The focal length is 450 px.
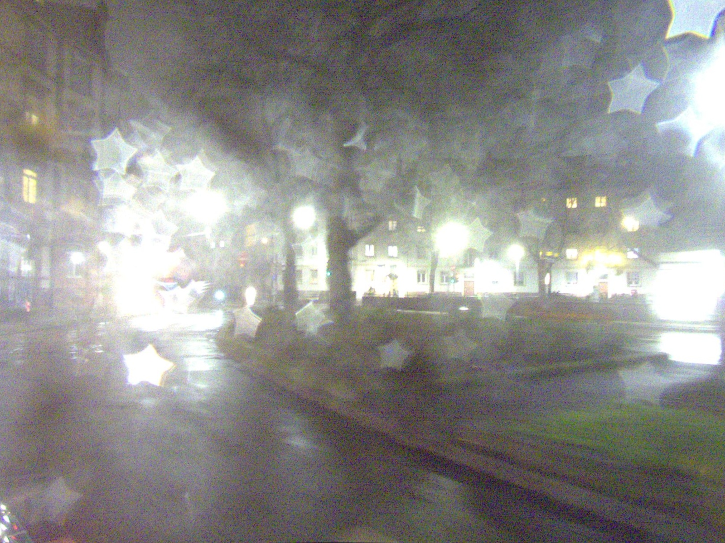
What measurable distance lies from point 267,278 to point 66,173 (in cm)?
4354

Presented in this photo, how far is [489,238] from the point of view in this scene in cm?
5619

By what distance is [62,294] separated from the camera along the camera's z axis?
24994 mm

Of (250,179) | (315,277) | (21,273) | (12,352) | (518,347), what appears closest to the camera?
(518,347)

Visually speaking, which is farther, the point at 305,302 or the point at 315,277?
the point at 315,277

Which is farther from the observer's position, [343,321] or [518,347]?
[343,321]

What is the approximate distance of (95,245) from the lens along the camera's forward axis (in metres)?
27.3

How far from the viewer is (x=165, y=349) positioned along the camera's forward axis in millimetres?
10860

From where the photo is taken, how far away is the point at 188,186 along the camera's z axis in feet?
47.5

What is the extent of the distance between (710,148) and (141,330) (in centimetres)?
1538

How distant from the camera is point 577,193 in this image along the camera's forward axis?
55.5 m

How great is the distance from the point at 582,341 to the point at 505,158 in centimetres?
389

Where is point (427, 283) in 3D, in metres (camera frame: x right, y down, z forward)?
(7.68, 1.46, 54.84)

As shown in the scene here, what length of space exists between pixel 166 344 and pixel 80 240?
748 inches

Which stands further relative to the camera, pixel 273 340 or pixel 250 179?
pixel 250 179

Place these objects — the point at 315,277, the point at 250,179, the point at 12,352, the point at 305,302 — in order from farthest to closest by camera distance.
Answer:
the point at 315,277 → the point at 305,302 → the point at 250,179 → the point at 12,352

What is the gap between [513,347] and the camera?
7466 mm

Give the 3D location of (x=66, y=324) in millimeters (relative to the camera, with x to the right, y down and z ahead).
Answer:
(-11195, 1960, 16527)

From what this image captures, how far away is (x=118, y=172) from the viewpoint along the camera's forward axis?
2811 cm

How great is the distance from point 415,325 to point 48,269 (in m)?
24.1

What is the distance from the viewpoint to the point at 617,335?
28.2ft

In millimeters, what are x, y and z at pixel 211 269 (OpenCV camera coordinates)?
(-26770, -437, 78591)

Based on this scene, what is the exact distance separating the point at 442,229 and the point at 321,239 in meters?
14.0
